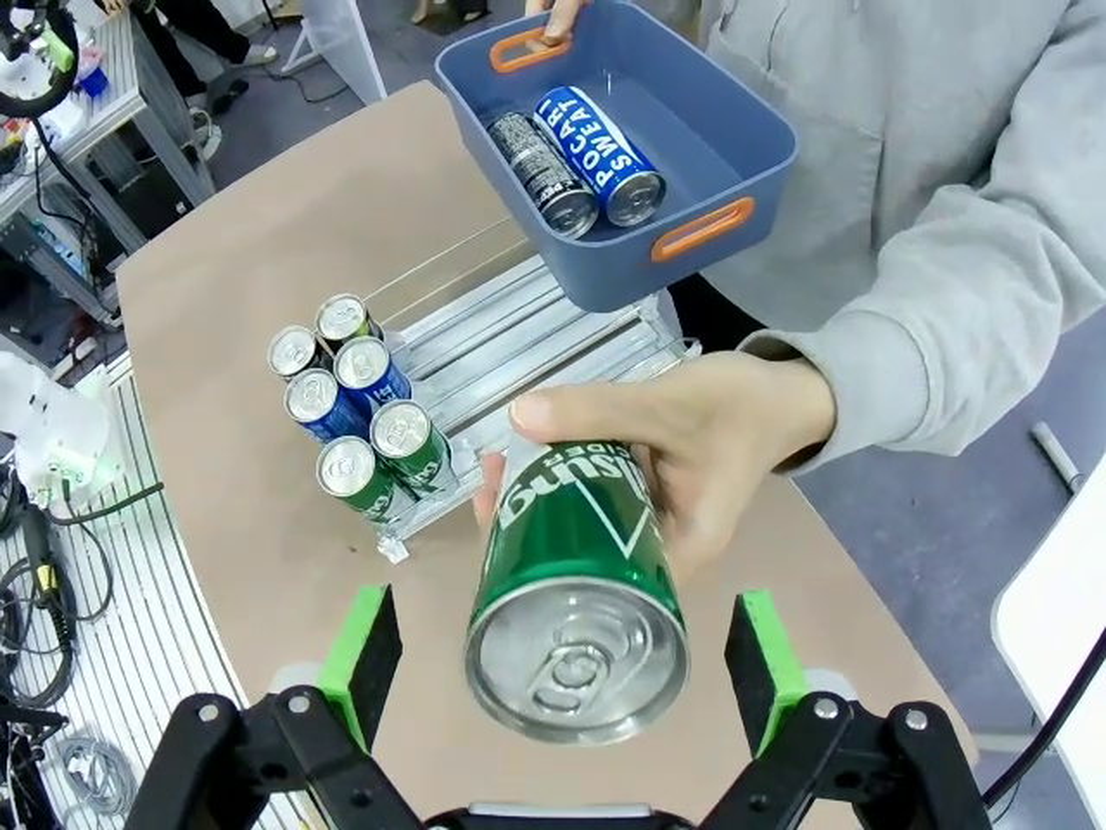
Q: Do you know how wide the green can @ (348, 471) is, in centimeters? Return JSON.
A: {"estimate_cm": 4.3}
